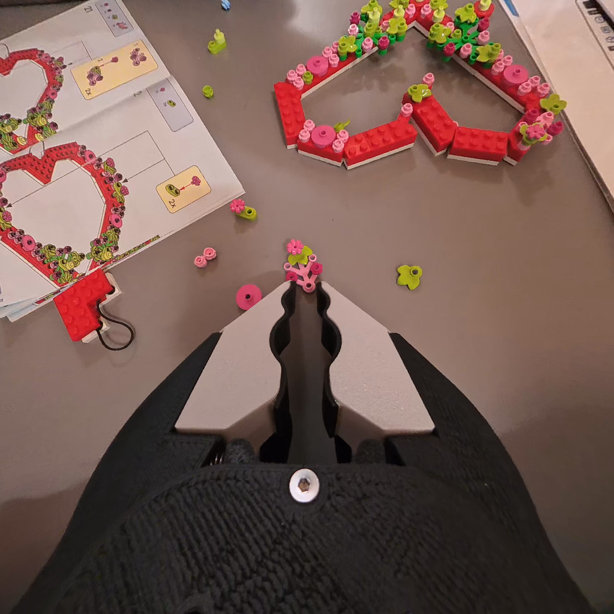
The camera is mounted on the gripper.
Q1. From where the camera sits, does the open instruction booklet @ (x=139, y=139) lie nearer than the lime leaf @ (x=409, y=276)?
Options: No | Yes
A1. No

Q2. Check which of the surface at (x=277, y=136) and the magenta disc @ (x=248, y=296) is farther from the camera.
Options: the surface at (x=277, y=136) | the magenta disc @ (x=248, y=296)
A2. the surface at (x=277, y=136)

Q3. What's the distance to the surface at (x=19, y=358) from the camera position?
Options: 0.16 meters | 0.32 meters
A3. 0.16 meters

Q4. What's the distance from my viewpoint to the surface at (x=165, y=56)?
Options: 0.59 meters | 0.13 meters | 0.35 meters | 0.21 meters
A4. 0.21 meters

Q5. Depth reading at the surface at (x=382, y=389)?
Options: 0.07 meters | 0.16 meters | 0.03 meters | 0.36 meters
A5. 0.07 meters

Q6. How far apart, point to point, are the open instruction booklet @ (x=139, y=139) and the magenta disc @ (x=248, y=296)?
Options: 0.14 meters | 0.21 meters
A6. 0.14 meters

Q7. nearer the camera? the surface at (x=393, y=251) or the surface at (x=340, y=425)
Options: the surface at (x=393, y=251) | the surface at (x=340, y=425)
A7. the surface at (x=340, y=425)

